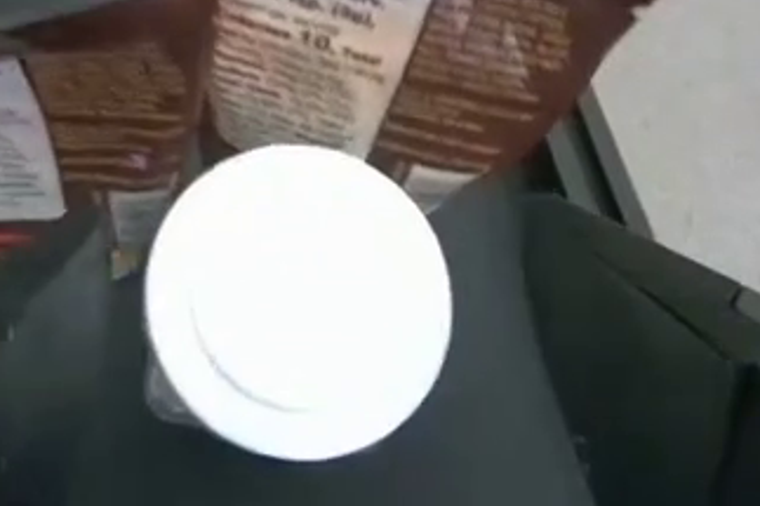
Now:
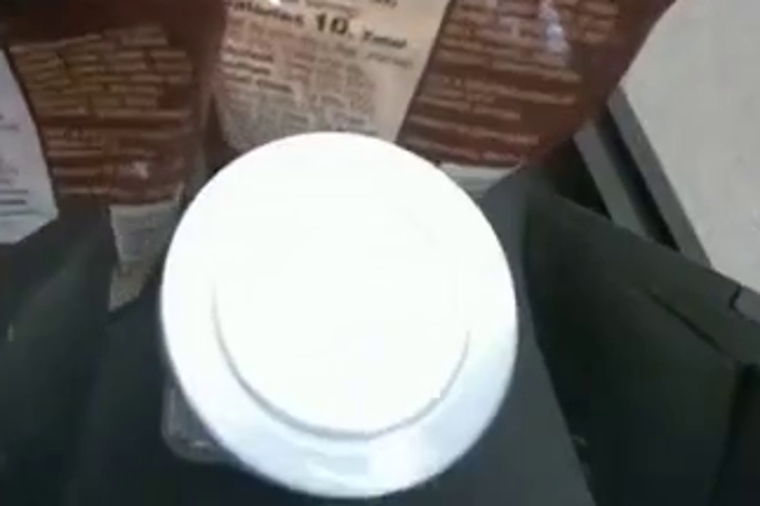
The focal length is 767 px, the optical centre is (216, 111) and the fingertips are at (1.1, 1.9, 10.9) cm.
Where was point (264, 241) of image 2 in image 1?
[238, 246]
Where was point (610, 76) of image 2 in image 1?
[566, 97]
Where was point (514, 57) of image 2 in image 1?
[479, 78]
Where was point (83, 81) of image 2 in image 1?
[89, 86]
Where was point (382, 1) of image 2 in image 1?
[361, 22]
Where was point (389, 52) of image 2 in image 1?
[366, 67]
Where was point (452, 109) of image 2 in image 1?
[423, 120]
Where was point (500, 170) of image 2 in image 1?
[466, 175]
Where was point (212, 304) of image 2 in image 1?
[191, 308]
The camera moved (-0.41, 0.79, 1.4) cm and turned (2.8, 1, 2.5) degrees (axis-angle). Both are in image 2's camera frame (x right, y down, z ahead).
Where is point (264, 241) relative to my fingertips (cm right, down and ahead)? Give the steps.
In image 1: (238, 246)
Lens distortion: small
With the camera's turn undone = (238, 246) rotated by (-2.8, -1, -2.5) degrees = (232, 284)
Parallax in y = 284 - 241 = 43 px
Pixels from centre = 284 - 111 = 173 px
Depth = (focal length * move down - pixels from centre * move ahead) / parallax = (767 * 0.79 - 173 * 1.4) / 43 = (605.93 - 242.2) / 43 = 363.73 / 43 = 8.5 cm
Right of the camera = (x - centre x) * depth / focal length = (264 - 216) * 8.5 / 767 = 0.5 cm
Down from the camera = (y - centre y) * depth / focal length = (241 - 111) * 8.5 / 767 = 1.4 cm
Offset = (right, down, depth) - fingertips = (0.5, 1.4, 8.5) - (1.1, 1.9, 10.9) = (-0.6, -0.5, -2.4) cm
Between the fingers? maybe
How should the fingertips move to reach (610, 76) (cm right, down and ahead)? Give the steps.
In image 1: (566, 97)
Lens distortion: small
With the camera's turn undone = (566, 97) rotated by (-2.8, -1, -2.5) degrees = (550, 120)
Parallax in x = 550 - 610 = -60 px
Pixels from centre = 550 - 216 = 334 px
Depth = (focal length * move right - pixels from centre * move ahead) / parallax = (767 * (-0.41) - 334 * 1.4) / (-60) = (-314.47 - 467.6) / (-60) = -782.07 / (-60) = 13.0 cm
Right of the camera = (x - centre x) * depth / focal length = (610 - 216) * 13.0 / 767 = 6.7 cm
Down from the camera = (y - centre y) * depth / focal length = (76 - 111) * 13.0 / 767 = -0.6 cm
Offset = (right, down, depth) - fingertips = (6.7, -0.6, 13.0) - (1.1, 1.9, 10.9) = (5.6, -2.5, 2.1) cm
Between the fingers? no
